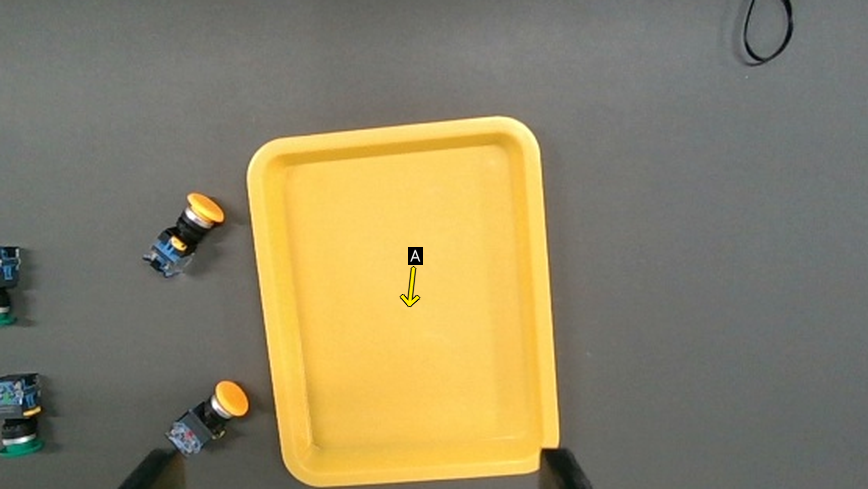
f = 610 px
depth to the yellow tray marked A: 58.5 cm.
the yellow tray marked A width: 26.7 cm.
